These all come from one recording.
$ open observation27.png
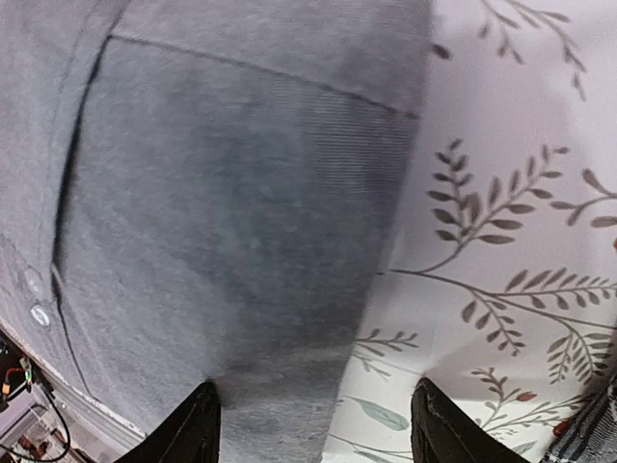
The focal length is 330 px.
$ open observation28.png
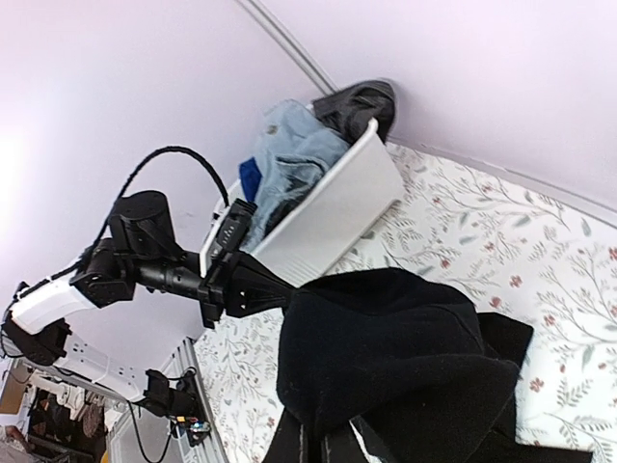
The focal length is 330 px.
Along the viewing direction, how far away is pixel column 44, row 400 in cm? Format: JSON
{"value_cm": 248.4}

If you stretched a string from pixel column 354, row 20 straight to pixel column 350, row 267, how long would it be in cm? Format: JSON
{"value_cm": 42.8}

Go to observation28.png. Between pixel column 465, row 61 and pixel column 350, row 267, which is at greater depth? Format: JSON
{"value": "pixel column 350, row 267"}

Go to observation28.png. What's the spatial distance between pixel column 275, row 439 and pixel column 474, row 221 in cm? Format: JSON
{"value_cm": 49.1}

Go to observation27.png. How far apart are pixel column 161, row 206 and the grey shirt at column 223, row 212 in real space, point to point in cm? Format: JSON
{"value_cm": 2.1}

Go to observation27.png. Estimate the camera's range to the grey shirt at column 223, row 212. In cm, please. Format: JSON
{"value_cm": 8.4}

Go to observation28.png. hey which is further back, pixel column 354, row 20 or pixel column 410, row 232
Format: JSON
{"value": "pixel column 410, row 232"}

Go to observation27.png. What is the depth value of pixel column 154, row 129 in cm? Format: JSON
{"value_cm": 8.0}

